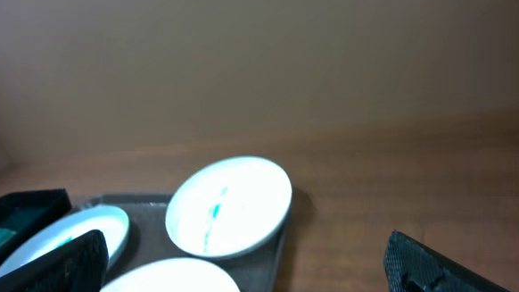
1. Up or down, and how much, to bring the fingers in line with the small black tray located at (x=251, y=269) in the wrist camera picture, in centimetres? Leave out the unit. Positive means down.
20.1
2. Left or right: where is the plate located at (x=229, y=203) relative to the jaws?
left
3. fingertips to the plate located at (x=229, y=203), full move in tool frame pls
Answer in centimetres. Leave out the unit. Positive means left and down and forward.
(2.6, 19.3, 27.7)
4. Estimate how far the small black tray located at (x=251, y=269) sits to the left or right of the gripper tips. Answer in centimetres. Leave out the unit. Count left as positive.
-0.5
